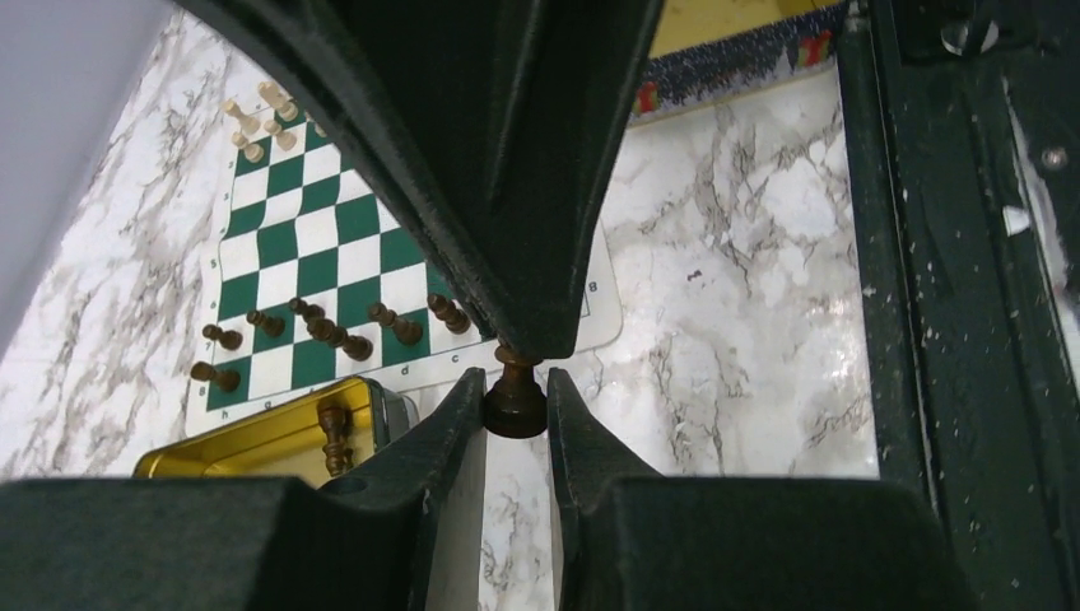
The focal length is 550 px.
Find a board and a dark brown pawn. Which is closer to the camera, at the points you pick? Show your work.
Board: pixel (308, 242), depth ≈ 44.5 cm
Dark brown pawn: pixel (223, 376), depth ≈ 40.1 cm
Depths: 40.1 < 44.5
Closer: dark brown pawn
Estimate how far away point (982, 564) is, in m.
0.252
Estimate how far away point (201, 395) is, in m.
0.417
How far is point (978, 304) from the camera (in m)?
0.294
